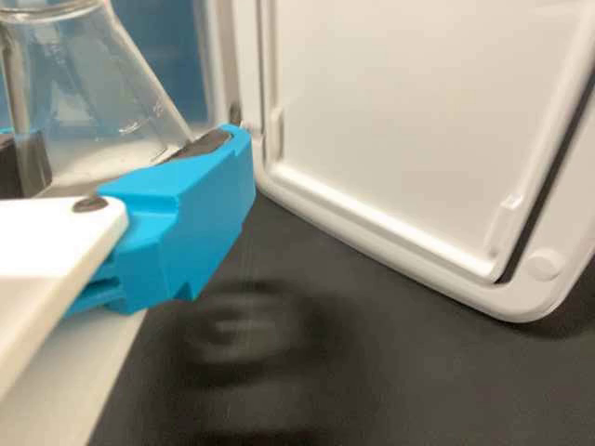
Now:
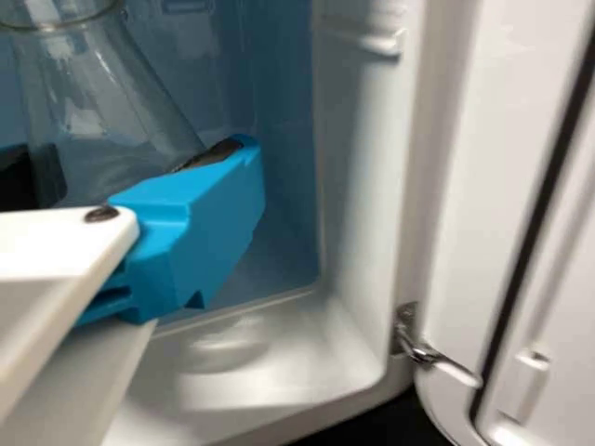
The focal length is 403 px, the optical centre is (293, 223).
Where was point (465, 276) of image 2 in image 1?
[250, 72]
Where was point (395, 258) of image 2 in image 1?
[223, 69]
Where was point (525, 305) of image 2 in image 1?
[268, 79]
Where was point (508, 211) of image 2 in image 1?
[254, 29]
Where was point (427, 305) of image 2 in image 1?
[242, 99]
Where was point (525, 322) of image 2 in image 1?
[271, 90]
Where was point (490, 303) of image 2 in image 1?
[259, 84]
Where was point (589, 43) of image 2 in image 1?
out of view
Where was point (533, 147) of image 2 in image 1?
out of view
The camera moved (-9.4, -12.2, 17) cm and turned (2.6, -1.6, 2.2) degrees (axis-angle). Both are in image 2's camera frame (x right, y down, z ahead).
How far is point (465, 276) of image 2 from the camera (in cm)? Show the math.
Same point in image 1: (250, 72)
Lens distortion: small
Corrected for the turn = (250, 72) rotated by (-2.6, 1.6, -2.2) degrees = (257, 94)
Parallax in x = 257 - 465 = -208 px
Pixels from centre = 257 - 293 = -36 px
Depth = (focal length × move right - pixels from centre × move ahead) / parallax = (403 × (-9.4) - (-36) × 17) / (-208) = (-3788.2 - (-612)) / (-208) = -3176.2 / (-208) = 15.3 cm
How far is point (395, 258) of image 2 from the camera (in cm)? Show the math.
Same point in image 1: (223, 69)
Lens distortion: small
Corrected for the turn = (223, 69) rotated by (-2.6, 1.6, -2.2) degrees = (230, 93)
Parallax in x = 230 - 395 = -165 px
Pixels from centre = 230 - 293 = -63 px
Depth = (focal length × move right - pixels from centre × move ahead) / parallax = (403 × (-9.4) - (-63) × 17) / (-165) = (-3788.2 - (-1071)) / (-165) = -2717.2 / (-165) = 16.5 cm
